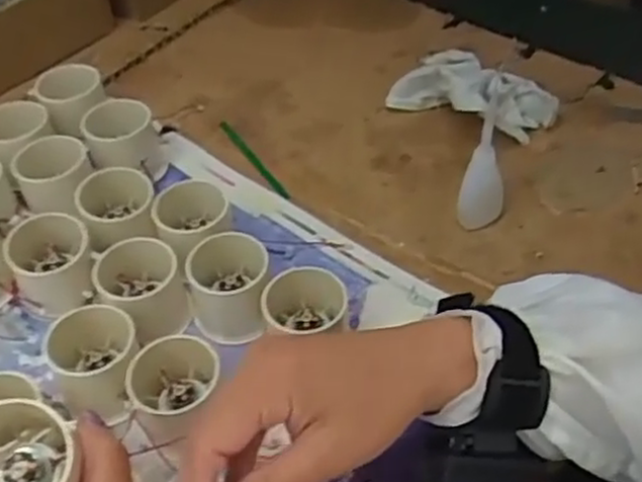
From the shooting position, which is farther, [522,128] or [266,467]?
[522,128]

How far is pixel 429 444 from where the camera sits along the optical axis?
37.9cm

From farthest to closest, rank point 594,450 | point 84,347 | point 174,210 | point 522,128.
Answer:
1. point 522,128
2. point 174,210
3. point 84,347
4. point 594,450

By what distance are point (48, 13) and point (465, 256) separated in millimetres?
431

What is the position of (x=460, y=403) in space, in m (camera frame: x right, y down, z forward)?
(0.066, 0.076, 0.356)

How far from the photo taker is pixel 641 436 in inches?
14.74

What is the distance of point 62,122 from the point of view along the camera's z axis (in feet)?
1.972

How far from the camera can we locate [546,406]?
36.8cm

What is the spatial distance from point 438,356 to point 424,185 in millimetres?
267

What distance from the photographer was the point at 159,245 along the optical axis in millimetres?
492

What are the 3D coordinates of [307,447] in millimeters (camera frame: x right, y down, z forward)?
(-5, 86, 317)

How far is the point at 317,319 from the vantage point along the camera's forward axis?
475mm

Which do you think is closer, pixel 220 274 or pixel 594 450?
pixel 594 450

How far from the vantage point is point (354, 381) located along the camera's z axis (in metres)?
0.324

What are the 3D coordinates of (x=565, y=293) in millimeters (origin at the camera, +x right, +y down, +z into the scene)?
(131, 28, 405)

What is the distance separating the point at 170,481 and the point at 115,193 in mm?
208

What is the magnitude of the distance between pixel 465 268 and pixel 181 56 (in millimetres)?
360

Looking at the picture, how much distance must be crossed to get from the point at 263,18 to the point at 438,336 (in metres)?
0.500

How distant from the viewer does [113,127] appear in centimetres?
57.5

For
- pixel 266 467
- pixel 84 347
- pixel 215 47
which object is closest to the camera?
pixel 266 467

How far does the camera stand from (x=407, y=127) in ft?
2.082

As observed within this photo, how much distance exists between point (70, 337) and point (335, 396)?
0.211m
